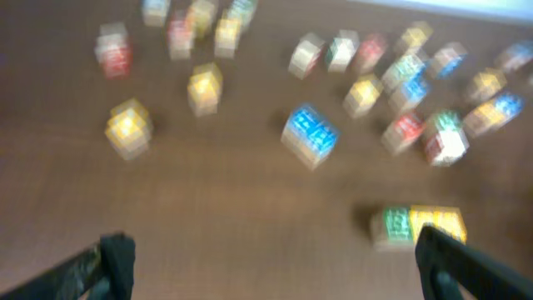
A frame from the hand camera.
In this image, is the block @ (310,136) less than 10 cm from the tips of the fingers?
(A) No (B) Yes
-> (A) No
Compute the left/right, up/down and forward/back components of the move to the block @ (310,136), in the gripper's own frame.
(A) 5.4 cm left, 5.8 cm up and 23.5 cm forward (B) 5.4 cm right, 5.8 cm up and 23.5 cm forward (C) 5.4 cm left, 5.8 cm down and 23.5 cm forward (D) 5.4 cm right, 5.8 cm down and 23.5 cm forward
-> (D) 5.4 cm right, 5.8 cm down and 23.5 cm forward
